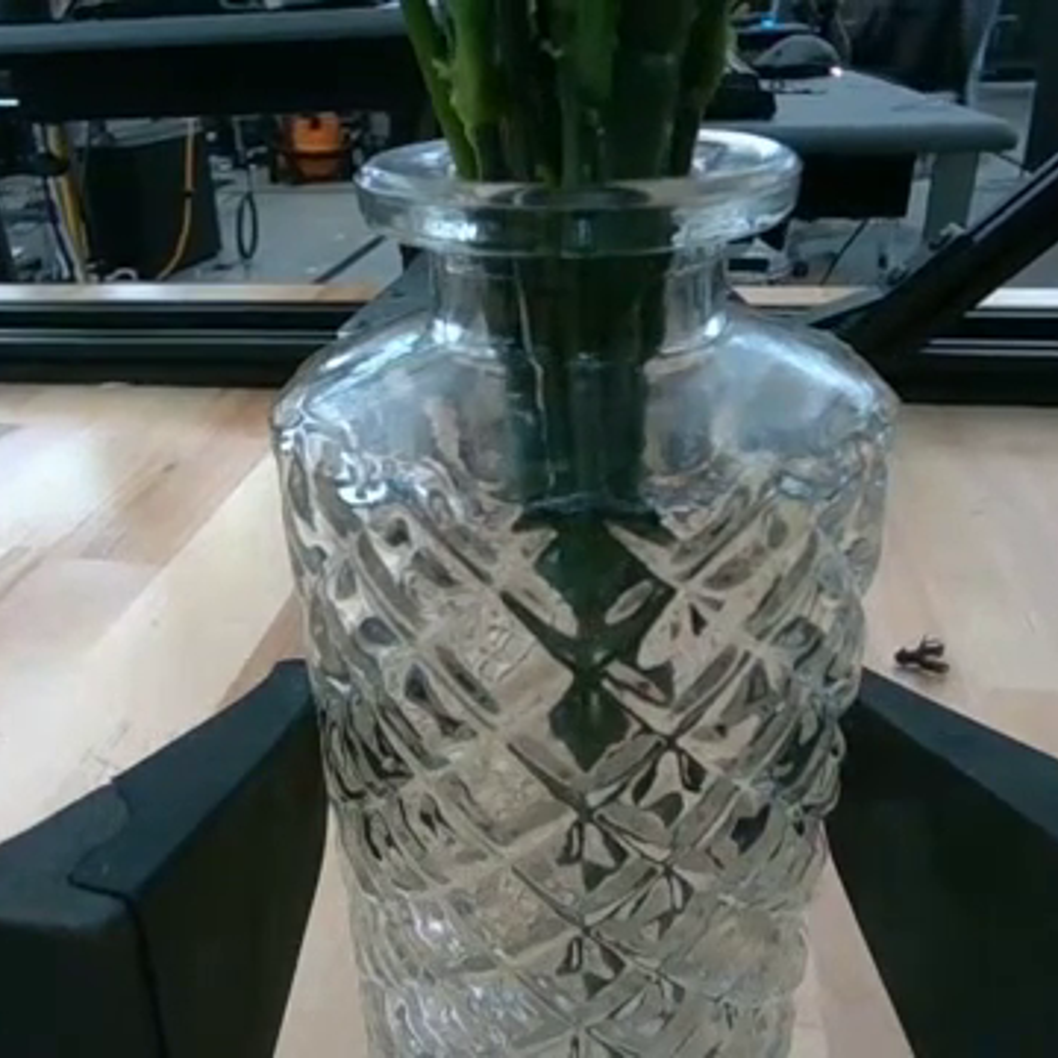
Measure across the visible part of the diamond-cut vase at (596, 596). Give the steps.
Physical span: about 4.9 cm
Endpoints: (301, 596), (859, 596)
Span in pixels = 859 - 301 = 558 px
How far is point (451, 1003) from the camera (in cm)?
9.5
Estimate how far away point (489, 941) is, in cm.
8.9
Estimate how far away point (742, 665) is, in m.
0.078
